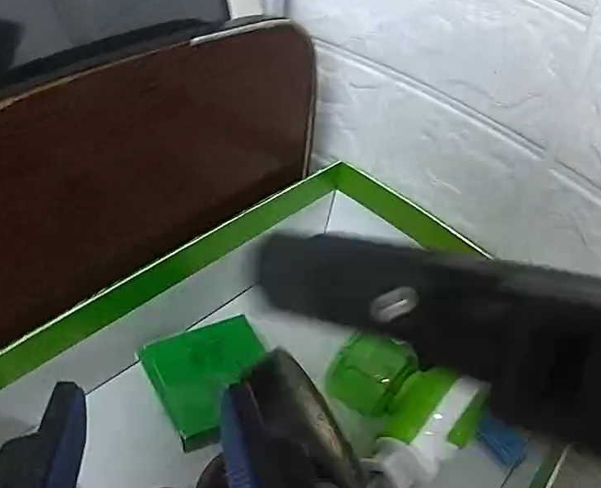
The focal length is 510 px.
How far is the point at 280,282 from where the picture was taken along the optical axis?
0.09 m

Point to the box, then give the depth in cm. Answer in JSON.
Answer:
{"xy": [131, 287], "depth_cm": 21.0}

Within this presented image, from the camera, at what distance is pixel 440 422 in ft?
0.68

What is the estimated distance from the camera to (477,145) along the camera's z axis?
253 millimetres

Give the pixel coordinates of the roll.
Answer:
(304,416)

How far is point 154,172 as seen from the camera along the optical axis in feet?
0.65

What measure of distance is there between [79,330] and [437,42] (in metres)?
0.22

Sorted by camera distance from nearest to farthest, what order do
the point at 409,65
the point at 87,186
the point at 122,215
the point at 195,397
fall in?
the point at 87,186 < the point at 122,215 < the point at 195,397 < the point at 409,65

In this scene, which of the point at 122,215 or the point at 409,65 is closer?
the point at 122,215

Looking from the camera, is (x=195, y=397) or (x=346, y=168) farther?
(x=346, y=168)

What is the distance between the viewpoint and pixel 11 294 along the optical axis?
0.17 meters

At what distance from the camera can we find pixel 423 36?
0.24 meters

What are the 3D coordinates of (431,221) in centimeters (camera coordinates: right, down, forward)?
(7.7, -1.3, 28.6)

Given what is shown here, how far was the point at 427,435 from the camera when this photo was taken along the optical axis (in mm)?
204

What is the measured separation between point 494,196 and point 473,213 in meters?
0.02

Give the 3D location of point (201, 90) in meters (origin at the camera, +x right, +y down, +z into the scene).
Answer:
(-0.038, -0.063, 0.198)

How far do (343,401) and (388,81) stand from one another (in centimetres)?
17.0

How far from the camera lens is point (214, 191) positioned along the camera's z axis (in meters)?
0.24

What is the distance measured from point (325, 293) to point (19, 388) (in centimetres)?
16.6
